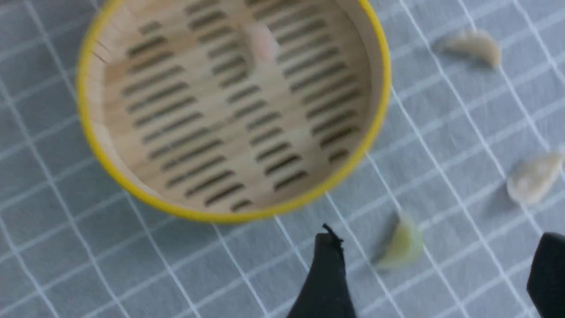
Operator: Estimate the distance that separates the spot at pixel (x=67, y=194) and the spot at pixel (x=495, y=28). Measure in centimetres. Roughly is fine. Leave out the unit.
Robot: 43
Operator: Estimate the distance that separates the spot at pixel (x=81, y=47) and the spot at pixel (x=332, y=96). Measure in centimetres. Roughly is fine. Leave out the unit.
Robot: 23
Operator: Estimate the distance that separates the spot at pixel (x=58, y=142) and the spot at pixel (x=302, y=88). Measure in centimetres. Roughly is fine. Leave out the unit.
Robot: 21
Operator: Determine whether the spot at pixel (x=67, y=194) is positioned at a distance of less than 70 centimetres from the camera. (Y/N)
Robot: Y
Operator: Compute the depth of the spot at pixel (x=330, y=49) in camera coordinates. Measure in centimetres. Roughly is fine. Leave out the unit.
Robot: 33
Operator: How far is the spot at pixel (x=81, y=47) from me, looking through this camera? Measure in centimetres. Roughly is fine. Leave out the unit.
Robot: 35
